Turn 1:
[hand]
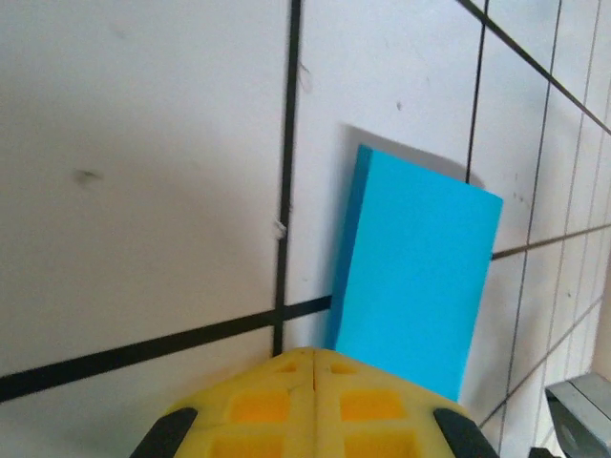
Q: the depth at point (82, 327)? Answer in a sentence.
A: It's roughly 6.1 centimetres from the lens.
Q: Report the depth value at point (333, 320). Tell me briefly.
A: Depth: 10.3 centimetres.
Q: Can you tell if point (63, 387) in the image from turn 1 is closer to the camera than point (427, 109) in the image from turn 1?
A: Yes
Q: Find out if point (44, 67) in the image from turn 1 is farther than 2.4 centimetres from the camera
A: Yes
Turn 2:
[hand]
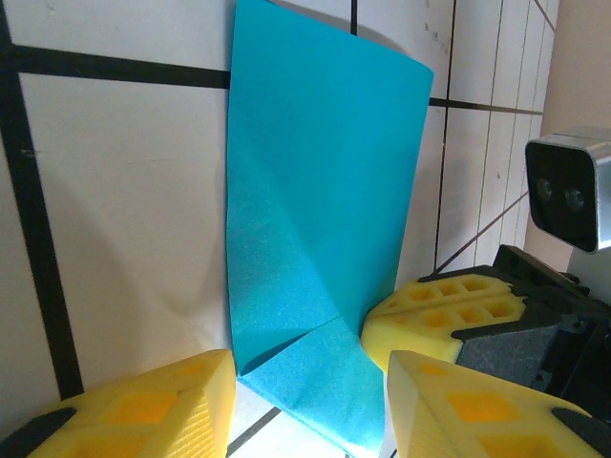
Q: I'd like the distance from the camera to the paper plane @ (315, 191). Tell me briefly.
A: About 12.0 centimetres from the camera.
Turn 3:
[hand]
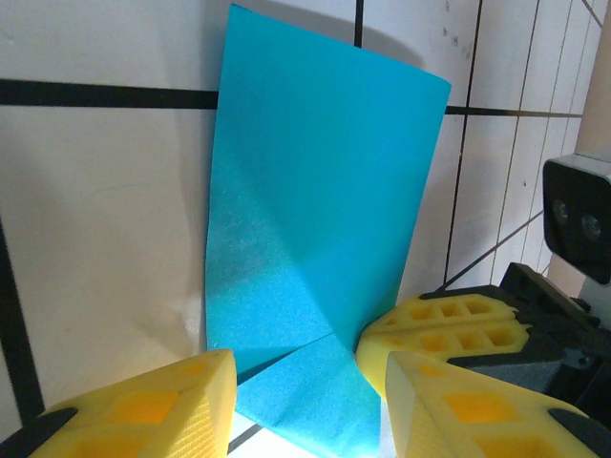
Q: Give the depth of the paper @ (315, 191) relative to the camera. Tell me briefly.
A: Somewhere near 11.4 centimetres.
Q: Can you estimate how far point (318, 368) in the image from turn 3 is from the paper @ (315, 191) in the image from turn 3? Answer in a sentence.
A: That's roughly 6.8 centimetres.
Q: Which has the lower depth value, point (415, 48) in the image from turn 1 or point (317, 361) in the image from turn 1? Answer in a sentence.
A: Point (317, 361) in the image from turn 1 is nearer.
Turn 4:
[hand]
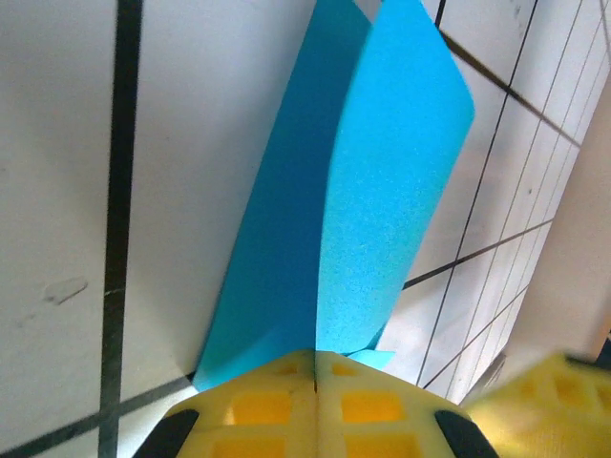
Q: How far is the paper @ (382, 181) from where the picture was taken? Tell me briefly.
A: Roughly 11.3 centimetres.
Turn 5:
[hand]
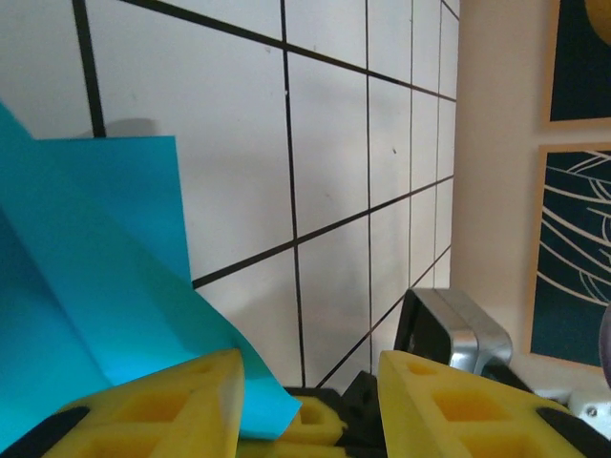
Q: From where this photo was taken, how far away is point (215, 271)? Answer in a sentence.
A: The camera is 16.0 centimetres from point (215, 271).
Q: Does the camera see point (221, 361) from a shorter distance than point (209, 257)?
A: Yes
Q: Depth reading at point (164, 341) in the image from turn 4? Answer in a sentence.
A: The depth is 8.1 centimetres.
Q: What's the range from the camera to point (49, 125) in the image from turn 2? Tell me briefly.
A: Depth: 6.1 centimetres.
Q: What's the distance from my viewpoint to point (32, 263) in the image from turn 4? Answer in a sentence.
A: It's about 5.7 centimetres away.
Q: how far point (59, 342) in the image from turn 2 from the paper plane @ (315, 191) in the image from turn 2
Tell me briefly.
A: Estimated: 7.8 centimetres.
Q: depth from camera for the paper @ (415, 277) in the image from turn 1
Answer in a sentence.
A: That's 12.1 centimetres.
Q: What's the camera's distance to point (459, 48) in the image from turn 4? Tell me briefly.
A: 14.1 centimetres from the camera.
